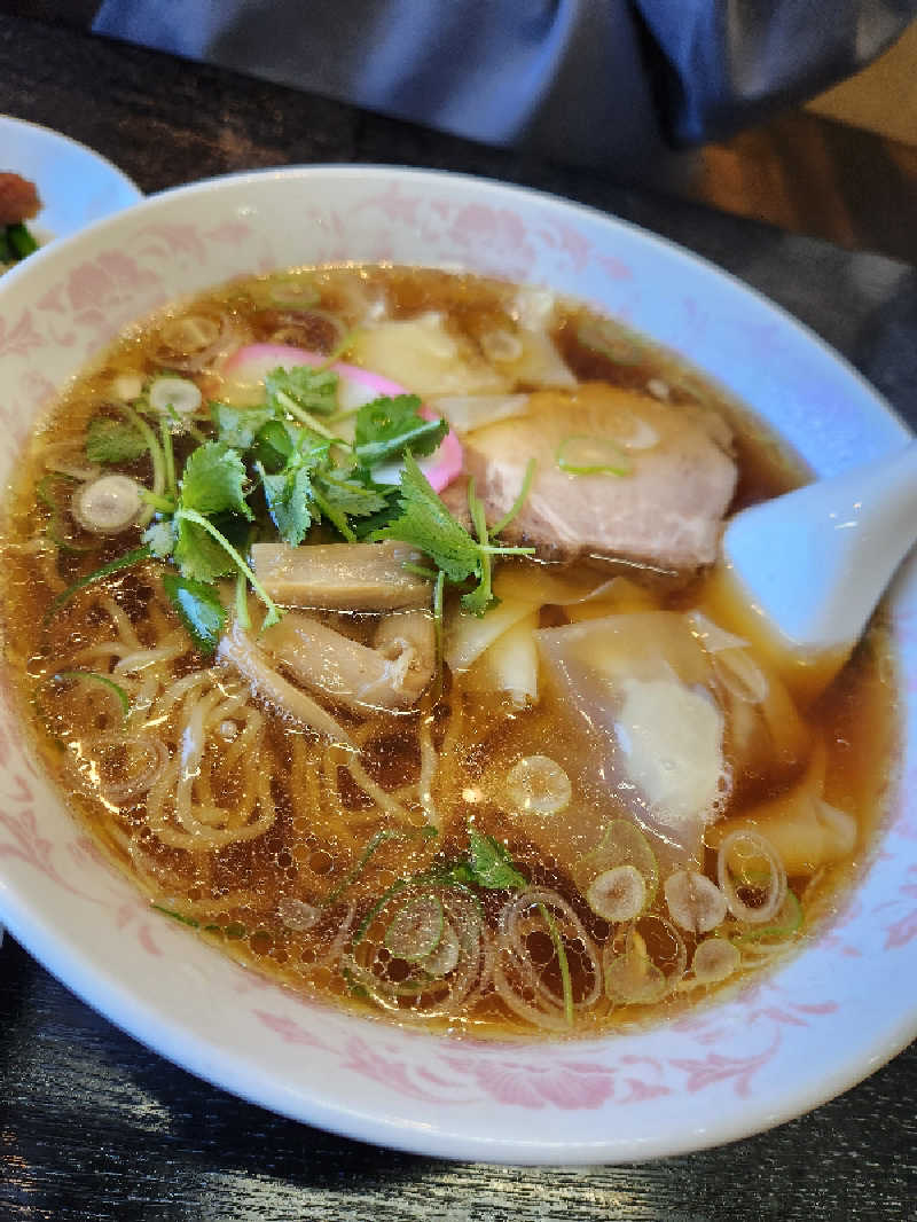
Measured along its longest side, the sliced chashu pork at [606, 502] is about 5.7 cm.
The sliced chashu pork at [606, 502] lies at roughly 26.8 cm from the camera.
